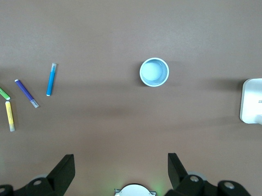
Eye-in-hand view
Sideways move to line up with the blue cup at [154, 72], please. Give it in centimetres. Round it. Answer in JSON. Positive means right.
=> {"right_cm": 10}
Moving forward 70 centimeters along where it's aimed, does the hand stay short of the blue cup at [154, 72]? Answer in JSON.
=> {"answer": false}
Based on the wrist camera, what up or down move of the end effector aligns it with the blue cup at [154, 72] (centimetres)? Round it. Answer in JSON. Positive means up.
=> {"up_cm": 10}
